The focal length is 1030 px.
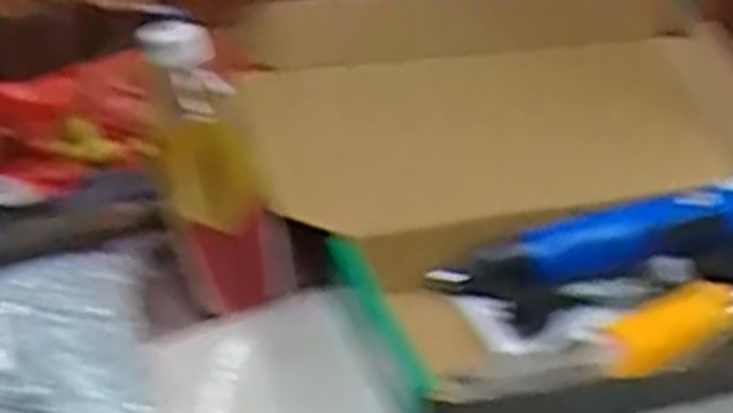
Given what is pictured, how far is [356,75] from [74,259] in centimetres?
23.1

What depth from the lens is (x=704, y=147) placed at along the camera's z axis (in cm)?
78.5

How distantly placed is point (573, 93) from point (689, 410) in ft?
0.925

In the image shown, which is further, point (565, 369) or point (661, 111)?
point (661, 111)

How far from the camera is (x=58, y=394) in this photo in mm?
547

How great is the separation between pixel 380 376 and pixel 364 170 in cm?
20.0

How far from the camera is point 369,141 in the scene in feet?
2.451

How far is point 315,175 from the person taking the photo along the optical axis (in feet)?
2.395

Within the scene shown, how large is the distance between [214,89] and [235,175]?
0.063 meters

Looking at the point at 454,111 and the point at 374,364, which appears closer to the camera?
the point at 374,364

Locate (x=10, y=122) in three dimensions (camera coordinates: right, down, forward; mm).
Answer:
(-287, -68, 833)

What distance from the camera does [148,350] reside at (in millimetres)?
610

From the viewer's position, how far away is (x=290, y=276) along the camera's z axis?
671 millimetres

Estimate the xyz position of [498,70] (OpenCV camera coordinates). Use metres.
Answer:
(0.098, -0.101, 0.774)

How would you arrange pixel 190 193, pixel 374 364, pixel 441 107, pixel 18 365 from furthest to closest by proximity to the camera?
pixel 441 107
pixel 190 193
pixel 374 364
pixel 18 365

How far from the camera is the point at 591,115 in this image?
2.614 ft

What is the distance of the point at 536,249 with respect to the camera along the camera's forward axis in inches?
26.29

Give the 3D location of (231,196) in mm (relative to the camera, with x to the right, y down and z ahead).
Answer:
(-93, -7, 710)

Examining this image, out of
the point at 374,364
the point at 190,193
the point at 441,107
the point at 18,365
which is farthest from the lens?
the point at 441,107

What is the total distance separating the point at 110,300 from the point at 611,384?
29.2 centimetres

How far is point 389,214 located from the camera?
775 mm

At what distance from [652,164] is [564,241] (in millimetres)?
175

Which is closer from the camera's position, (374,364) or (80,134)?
(374,364)
